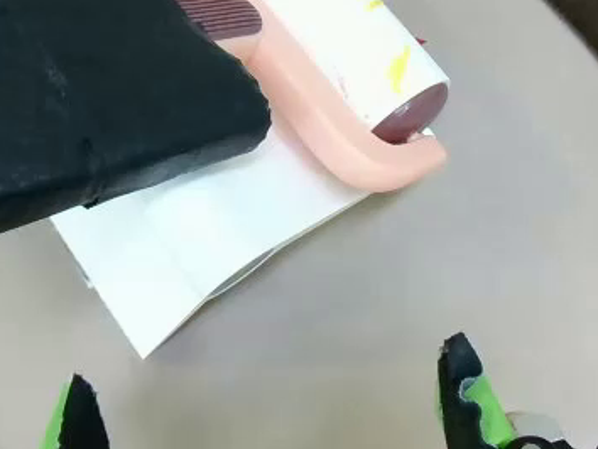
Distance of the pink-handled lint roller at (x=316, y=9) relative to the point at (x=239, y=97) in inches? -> 2.5
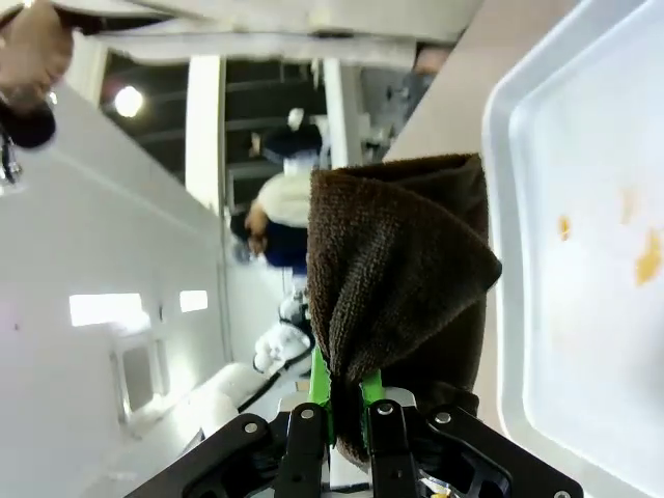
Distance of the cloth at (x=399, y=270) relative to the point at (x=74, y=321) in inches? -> 100.4
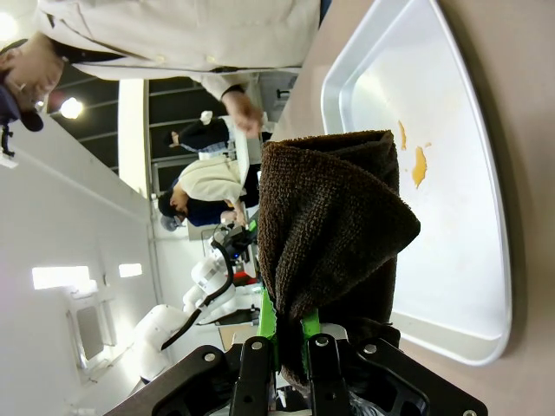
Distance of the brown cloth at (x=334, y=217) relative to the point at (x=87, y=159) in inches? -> 153.2
